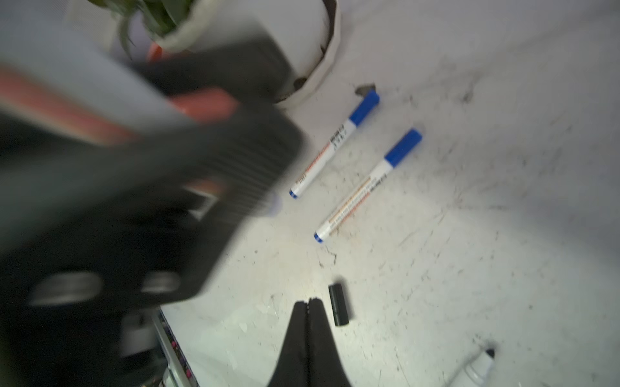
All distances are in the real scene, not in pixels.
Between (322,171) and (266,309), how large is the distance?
173 millimetres

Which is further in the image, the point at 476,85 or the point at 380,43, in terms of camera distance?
the point at 380,43

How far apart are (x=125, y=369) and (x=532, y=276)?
22.7 cm

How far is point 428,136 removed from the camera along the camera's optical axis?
19.4 cm

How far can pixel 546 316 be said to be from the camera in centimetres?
14.1

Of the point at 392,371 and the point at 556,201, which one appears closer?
the point at 556,201

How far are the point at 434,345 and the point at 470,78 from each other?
0.671ft

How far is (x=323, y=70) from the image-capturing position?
25.7cm

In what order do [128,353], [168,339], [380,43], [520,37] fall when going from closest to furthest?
[128,353], [520,37], [380,43], [168,339]

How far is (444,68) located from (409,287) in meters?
0.183

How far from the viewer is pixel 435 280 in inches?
6.97

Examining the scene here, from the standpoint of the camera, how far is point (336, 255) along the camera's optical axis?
227mm

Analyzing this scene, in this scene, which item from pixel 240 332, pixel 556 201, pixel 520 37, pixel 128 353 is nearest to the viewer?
pixel 128 353

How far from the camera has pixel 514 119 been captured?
0.534 ft

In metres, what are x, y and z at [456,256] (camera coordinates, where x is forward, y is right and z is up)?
(0.171, 0.119, -0.049)

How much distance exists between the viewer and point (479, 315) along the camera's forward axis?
159 mm

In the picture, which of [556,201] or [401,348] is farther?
[401,348]

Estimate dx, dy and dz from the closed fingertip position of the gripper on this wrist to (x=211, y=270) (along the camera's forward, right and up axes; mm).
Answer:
(-13, -36, 22)

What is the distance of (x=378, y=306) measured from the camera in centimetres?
19.8

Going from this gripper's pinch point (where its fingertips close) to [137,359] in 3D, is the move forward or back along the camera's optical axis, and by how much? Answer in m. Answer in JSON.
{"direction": "back", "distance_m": 0.018}

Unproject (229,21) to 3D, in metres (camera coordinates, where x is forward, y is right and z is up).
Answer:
(0.181, -0.064, 0.131)

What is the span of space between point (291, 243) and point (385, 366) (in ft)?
0.459

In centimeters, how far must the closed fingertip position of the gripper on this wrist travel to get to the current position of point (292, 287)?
16.9

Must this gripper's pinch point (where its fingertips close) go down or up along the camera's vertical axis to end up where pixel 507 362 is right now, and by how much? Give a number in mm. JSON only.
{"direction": "down", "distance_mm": 60}

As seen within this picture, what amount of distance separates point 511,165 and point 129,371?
0.788ft

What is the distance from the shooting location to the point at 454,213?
17.6 cm

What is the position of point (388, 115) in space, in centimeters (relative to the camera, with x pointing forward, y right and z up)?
(21.7, 8.2, 6.8)
